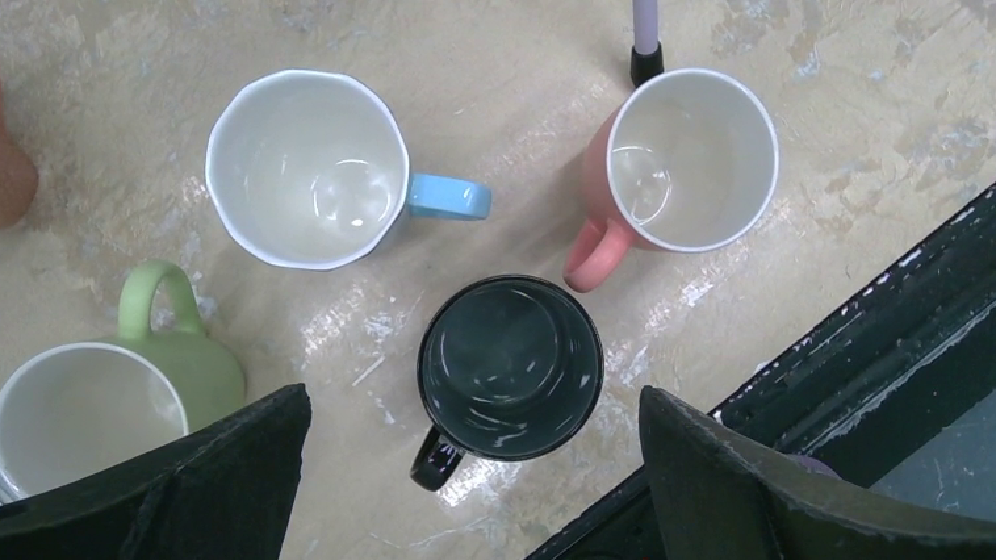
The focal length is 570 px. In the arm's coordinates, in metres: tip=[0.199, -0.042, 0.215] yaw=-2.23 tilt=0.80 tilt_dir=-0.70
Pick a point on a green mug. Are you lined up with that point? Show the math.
Green mug: at (107, 397)
Spot straight below the gripper: (472, 333)
Offset right in the image ≈ -0.197 m
Offset up in the image ≈ -0.033 m
Image right, in the arm's axes = (cos(yaw), sin(yaw)) = (cos(-2.23), sin(-2.23)) = (-0.612, -0.790)
Image up, in the arm's axes = (-sin(yaw), cos(yaw)) = (0.790, -0.612)
Move = offset right × image right + offset up × image up = -0.197 × (-0.612, -0.790) + (-0.033) × (0.790, -0.612) = (0.094, 0.176) m
Target = tip + move = (0.199, -0.042) + (0.094, 0.176) = (0.293, 0.134) m
Distance to move = √(0.094² + 0.176²) = 0.200 m
Lined up (within 0.02 m)? 0.200 ≥ 0.02, so no
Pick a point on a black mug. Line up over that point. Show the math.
Black mug: at (513, 351)
Spot straight below the gripper: (472, 333)
Offset right in the image ≈ 0.026 m
Offset up in the image ≈ -0.012 m
Image right, in the arm's axes = (cos(yaw), sin(yaw)) = (cos(-2.23), sin(-2.23)) = (-0.612, -0.790)
Image up, in the arm's axes = (-sin(yaw), cos(yaw)) = (0.790, -0.612)
Move = offset right × image right + offset up × image up = 0.026 × (-0.612, -0.790) + (-0.012) × (0.790, -0.612) = (-0.025, -0.013) m
Target = tip + move = (0.199, -0.042) + (-0.025, -0.013) = (0.174, -0.055) m
Distance to move = √((-0.025)² + (-0.013)²) = 0.028 m
Lined up before moving (within 0.02 m)? 0.028 ≥ 0.02, so no
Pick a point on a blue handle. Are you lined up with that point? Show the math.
Blue handle: at (447, 197)
Spot straight below the gripper: (472, 333)
Offset right in the image ≈ -0.011 m
Offset up in the image ≈ 0.067 m
Image right, in the arm's axes = (cos(yaw), sin(yaw)) = (cos(-2.23), sin(-2.23)) = (-0.612, -0.790)
Image up, in the arm's axes = (-sin(yaw), cos(yaw)) = (0.790, -0.612)
Move = offset right × image right + offset up × image up = -0.011 × (-0.612, -0.790) + 0.067 × (0.790, -0.612) = (0.060, -0.032) m
Target = tip + move = (0.199, -0.042) + (0.060, -0.032) = (0.259, -0.074) m
Distance to move = √(0.060² + (-0.032)²) = 0.068 m
Lined up (within 0.02 m)? 0.068 ≥ 0.02, so no
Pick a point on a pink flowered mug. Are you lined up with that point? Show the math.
Pink flowered mug: at (678, 180)
Spot straight below the gripper: (472, 333)
Offset right in the image ≈ 0.127 m
Offset up in the image ≈ 0.094 m
Image right, in the arm's axes = (cos(yaw), sin(yaw)) = (cos(-2.23), sin(-2.23)) = (-0.612, -0.790)
Image up, in the arm's axes = (-sin(yaw), cos(yaw)) = (0.790, -0.612)
Move = offset right × image right + offset up × image up = 0.127 × (-0.612, -0.790) + 0.094 × (0.790, -0.612) = (-0.003, -0.158) m
Target = tip + move = (0.199, -0.042) + (-0.003, -0.158) = (0.196, -0.200) m
Distance to move = √((-0.003)² + (-0.158)²) = 0.158 m
Lined up (within 0.02 m)? 0.158 ≥ 0.02, so no
